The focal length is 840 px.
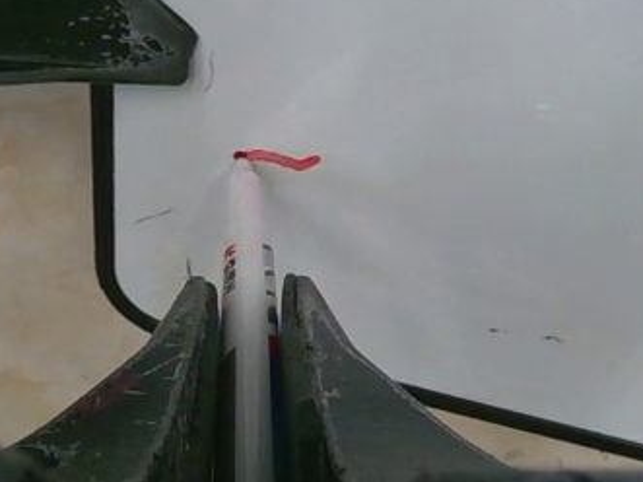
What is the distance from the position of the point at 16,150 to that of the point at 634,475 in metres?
0.268

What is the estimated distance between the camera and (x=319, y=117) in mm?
192

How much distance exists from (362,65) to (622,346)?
95 millimetres

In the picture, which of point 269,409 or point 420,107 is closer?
point 269,409

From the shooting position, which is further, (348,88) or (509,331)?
(509,331)

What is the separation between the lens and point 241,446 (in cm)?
10.7

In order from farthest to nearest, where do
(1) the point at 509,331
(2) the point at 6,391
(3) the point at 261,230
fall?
(2) the point at 6,391 → (1) the point at 509,331 → (3) the point at 261,230

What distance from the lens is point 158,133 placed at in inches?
7.98

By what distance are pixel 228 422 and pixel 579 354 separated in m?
0.128

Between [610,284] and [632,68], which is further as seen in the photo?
[610,284]

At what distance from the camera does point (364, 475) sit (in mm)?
72

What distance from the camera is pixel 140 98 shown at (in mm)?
198

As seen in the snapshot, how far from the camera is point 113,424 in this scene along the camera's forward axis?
85 mm

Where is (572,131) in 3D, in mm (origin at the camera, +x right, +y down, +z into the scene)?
(53, -24, 181)

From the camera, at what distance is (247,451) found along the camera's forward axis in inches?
4.20

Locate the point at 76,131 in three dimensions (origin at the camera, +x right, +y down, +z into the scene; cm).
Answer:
(-8.3, -3.7, 27.7)

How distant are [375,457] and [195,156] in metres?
0.138

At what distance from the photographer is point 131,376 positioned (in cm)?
9.9

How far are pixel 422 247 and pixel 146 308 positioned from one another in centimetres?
8.0

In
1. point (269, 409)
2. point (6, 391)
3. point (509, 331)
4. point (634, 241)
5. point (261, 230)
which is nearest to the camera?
point (269, 409)

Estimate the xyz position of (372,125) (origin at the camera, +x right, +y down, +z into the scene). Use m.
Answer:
(0.011, -0.026, 0.190)

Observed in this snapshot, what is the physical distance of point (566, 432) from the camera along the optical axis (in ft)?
0.747

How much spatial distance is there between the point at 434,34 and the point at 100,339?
0.144 meters
